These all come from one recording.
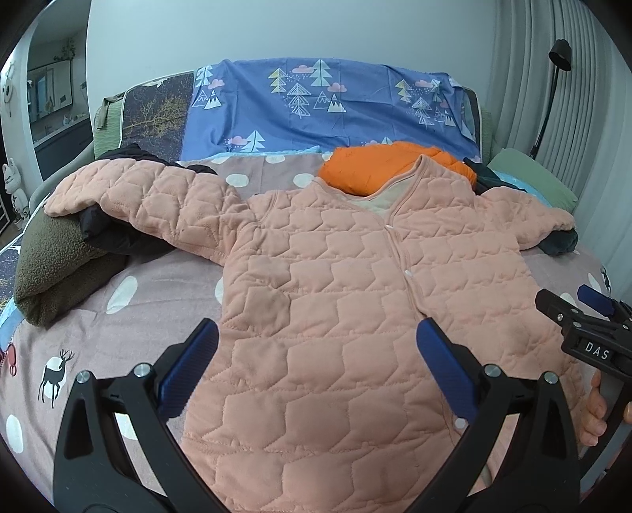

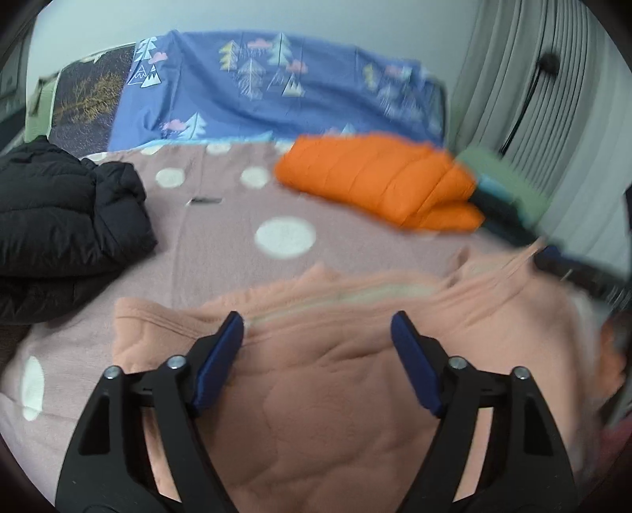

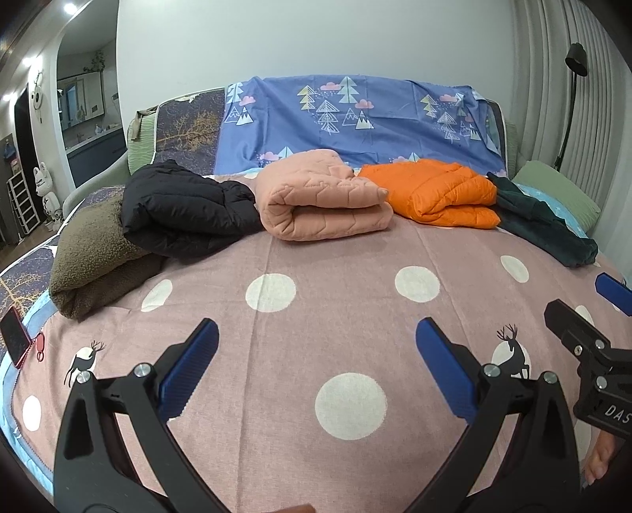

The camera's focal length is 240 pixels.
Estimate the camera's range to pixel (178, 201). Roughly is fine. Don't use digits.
thirteen inches
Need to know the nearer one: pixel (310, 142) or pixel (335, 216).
pixel (335, 216)
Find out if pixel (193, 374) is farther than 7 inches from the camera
no
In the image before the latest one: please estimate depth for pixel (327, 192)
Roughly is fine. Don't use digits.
fifteen inches
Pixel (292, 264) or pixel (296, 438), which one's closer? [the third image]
pixel (296, 438)
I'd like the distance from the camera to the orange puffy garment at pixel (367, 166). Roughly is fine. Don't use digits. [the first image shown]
twenty inches
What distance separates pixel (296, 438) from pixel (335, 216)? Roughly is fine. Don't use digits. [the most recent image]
twelve inches
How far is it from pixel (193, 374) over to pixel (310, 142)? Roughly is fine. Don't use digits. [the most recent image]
forty-three inches
